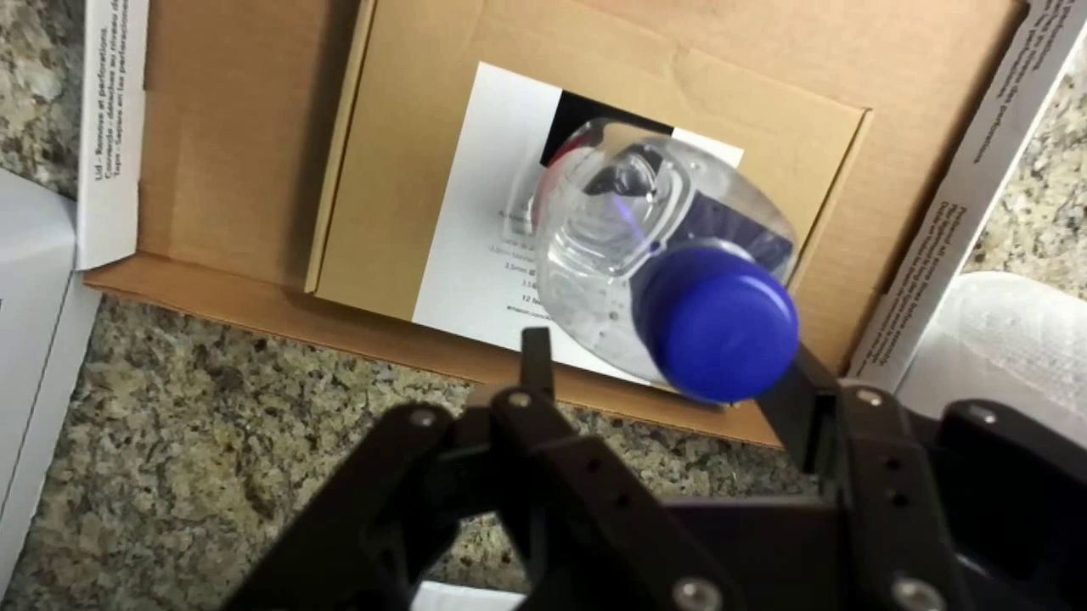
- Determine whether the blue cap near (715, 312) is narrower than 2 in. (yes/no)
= yes
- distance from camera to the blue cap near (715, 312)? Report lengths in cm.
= 12.2
